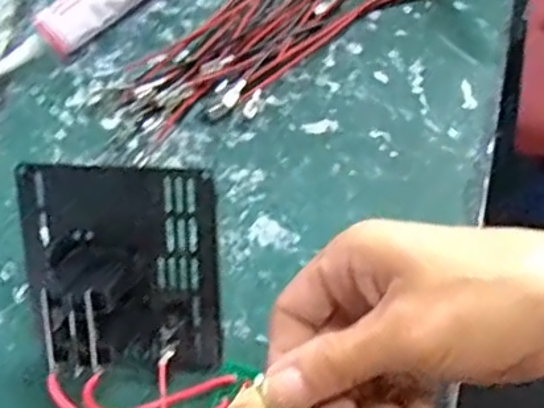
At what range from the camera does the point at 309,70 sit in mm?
400

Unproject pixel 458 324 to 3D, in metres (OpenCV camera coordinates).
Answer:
(0.064, 0.041, 0.248)

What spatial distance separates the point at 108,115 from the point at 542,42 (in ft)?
2.246

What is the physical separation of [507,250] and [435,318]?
0.040 metres

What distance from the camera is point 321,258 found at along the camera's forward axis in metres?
0.283

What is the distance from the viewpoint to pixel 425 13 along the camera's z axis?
400 millimetres

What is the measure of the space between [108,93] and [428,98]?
0.169 m

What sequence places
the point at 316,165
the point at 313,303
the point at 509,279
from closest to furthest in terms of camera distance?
1. the point at 509,279
2. the point at 313,303
3. the point at 316,165

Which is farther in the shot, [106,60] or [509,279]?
[106,60]

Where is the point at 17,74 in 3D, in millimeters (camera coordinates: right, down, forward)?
(-139, -71, 416)

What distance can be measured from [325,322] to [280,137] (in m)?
0.128

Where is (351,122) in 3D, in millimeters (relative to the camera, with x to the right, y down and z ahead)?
(42, -43, 387)

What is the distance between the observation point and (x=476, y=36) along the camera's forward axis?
1.294 ft

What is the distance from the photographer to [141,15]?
41.7 cm

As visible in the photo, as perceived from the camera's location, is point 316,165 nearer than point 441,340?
No

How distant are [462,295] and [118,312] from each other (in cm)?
16.1

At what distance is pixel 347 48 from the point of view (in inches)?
15.77

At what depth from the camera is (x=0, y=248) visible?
0.385m

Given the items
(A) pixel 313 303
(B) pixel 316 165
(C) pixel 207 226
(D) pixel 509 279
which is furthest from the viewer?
(B) pixel 316 165

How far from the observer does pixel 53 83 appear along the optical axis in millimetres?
410

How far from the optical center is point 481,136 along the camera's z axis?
37.7 centimetres

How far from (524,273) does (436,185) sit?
124 mm
